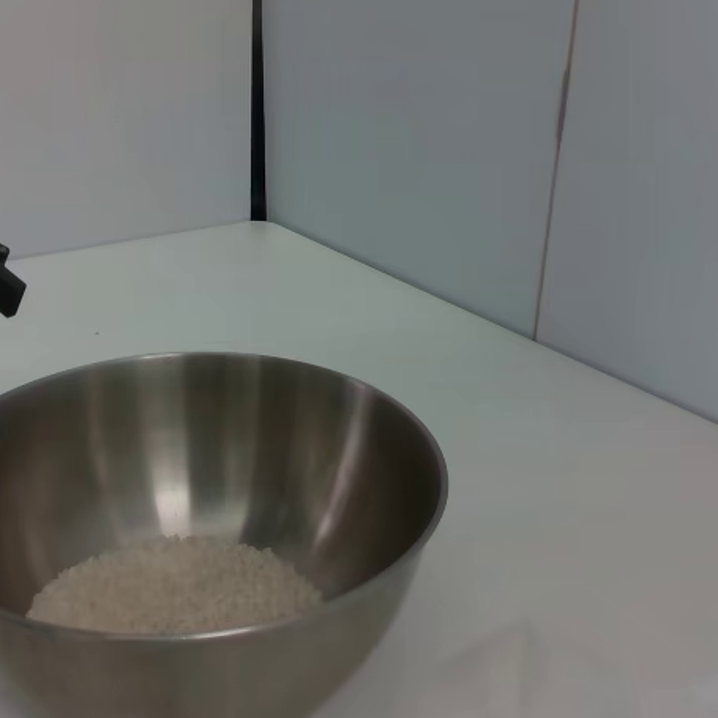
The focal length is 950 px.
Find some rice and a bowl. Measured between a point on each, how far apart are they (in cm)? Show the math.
Rice: pixel (174, 584), depth: about 46.9 cm
Bowl: pixel (183, 436), depth: about 50.2 cm
Offset in the image plane: about 6.9 cm
Depth offset = 50.2 - 46.9 = 3.3 cm
Distance = sqrt(offset in the image plane^2 + depth offset^2) = sqrt(6.9^2 + 3.3^2) = 7.6 cm
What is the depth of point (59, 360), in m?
0.705
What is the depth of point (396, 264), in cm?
86.9
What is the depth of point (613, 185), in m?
0.649
